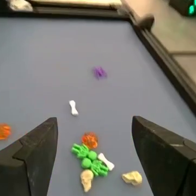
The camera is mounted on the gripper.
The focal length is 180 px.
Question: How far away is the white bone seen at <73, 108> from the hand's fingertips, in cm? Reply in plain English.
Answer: The gap between the jaw tips and the white bone seen at <73, 108> is about 18.4 cm.

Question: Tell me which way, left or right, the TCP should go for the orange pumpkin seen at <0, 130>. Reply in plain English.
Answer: Relative to my fingers, the orange pumpkin seen at <0, 130> is on my left.

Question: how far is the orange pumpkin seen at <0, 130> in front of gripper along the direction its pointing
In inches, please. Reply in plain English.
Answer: Along where the gripper points, the separation between its tips and the orange pumpkin seen at <0, 130> is 4.6 in.

